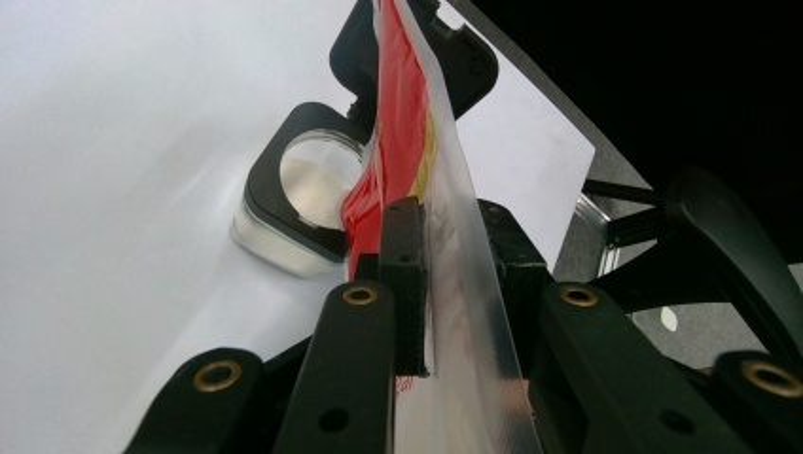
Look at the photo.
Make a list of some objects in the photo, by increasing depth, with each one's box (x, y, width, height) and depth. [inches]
- black office chair: [591, 168, 212, 195]; 15.2 in
- black office chair: [473, 0, 330, 263]; 45.3 in

